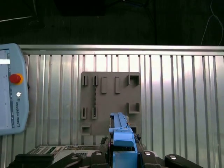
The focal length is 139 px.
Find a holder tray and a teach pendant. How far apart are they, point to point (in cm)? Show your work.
Holder tray: at (110, 101), depth ≈ 47.5 cm
Teach pendant: at (12, 91), depth ≈ 44.2 cm
Gap in the image plane ≈ 31.8 cm
Depth gap = 47.5 - 44.2 = 3.3 cm
Distance = √(gap in the image plane² + depth gap²) = √(31.8² + 3.3²) = 32.0 cm
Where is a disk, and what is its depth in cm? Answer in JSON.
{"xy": [121, 129], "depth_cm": 14.6}
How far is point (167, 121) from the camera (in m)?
0.485
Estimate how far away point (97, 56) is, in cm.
49.6
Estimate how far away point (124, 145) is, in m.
0.122
